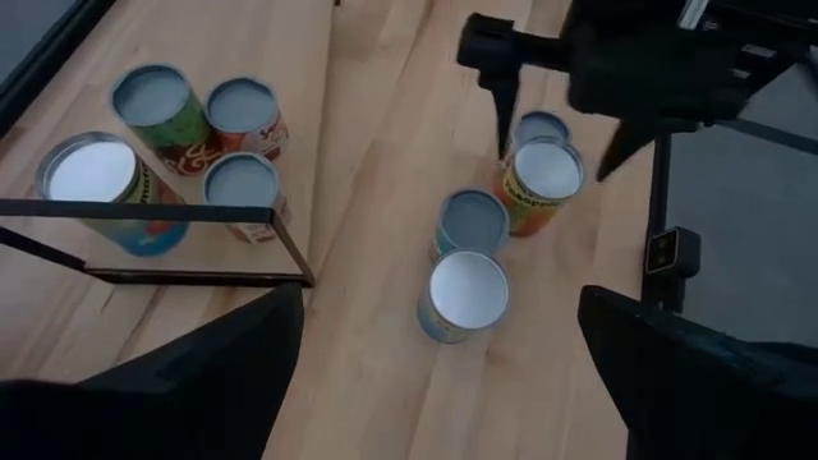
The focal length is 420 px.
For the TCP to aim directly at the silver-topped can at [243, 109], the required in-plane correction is 0.165 m to the left and 0.034 m up.
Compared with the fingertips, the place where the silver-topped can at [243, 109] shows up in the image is higher.
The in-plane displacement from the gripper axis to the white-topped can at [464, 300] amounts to 0.032 m to the right and 0.110 m down.
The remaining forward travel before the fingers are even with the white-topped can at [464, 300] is 0.200 m.
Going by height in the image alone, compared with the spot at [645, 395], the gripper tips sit higher.
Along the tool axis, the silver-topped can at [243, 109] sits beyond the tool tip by 0.296 m.
